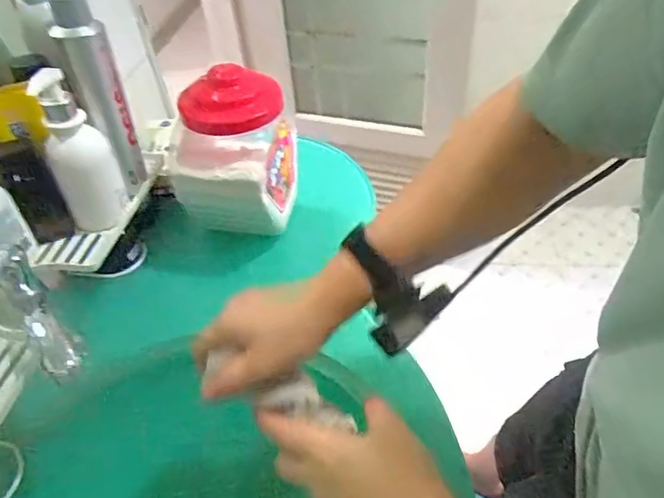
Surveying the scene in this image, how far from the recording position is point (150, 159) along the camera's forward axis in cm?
66.6

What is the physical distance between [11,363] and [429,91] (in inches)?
47.16

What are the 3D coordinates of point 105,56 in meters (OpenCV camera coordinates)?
(-0.229, -0.195, 0.520)

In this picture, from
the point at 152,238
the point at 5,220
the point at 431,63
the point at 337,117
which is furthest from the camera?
the point at 337,117

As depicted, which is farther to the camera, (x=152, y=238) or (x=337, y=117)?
(x=337, y=117)

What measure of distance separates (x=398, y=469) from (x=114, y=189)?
0.42 meters

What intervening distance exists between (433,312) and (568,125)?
0.16 m

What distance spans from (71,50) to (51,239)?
0.642 feet

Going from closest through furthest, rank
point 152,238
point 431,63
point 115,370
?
point 115,370
point 152,238
point 431,63

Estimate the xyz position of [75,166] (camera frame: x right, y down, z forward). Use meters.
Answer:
(-0.268, -0.086, 0.537)

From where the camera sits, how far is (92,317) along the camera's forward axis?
64.1 centimetres

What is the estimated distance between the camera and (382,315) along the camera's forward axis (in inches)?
15.74

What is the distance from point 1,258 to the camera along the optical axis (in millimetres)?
472

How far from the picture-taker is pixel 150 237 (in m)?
0.64

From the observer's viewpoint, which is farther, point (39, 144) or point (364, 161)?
point (364, 161)

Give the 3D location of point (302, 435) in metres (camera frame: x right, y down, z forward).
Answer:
(-0.022, 0.138, 0.379)

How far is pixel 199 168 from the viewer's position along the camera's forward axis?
58.7 cm

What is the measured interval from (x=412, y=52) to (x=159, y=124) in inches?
29.84

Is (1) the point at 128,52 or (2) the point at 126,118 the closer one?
(2) the point at 126,118

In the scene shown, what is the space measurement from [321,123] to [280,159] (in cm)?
85.7

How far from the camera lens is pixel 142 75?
848 mm

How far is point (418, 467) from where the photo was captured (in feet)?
1.13

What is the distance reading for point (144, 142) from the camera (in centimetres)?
74.2
